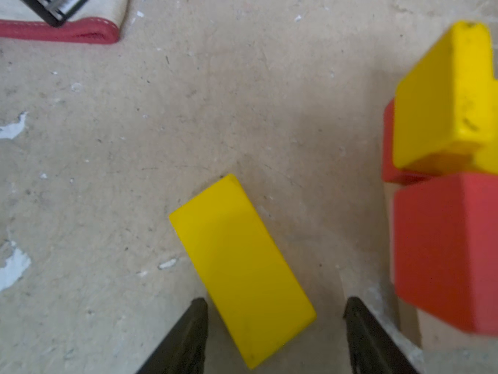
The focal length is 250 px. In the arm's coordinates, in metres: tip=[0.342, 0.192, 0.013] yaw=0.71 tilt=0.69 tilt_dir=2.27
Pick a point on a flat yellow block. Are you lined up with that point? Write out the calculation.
Flat yellow block: at (242, 269)
Where the gripper would land if lowered vertically: (272, 313)
Gap right in the image ≈ -0.010 m
Gap up in the image ≈ 0.017 m
Image right, in the arm's axes = (cos(yaw), sin(yaw)) = (cos(0.71), sin(0.71)) = (0.758, 0.652)
Image up, in the arm's axes = (-sin(yaw), cos(yaw)) = (-0.652, 0.758)
Move = gap right * image right + gap up * image up = -0.010 * (0.758, 0.652) + 0.017 * (-0.652, 0.758) = (-0.019, 0.006) m
New position = tip + move = (0.342, 0.192) + (-0.019, 0.006) = (0.323, 0.198) m
Distance to move = sqrt((-0.019)^2 + 0.006^2) = 0.01992 m
Lined up (within 0.02 m)? 0.01992 < 0.02, so yes
